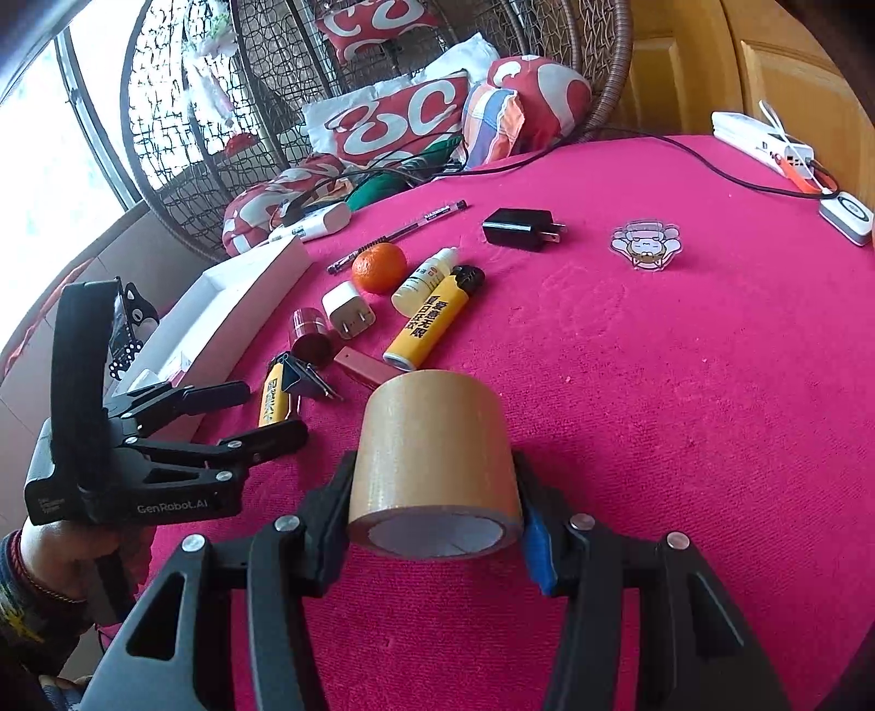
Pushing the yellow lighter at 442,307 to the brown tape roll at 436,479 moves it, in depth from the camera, closer
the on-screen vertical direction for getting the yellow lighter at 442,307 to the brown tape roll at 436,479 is down
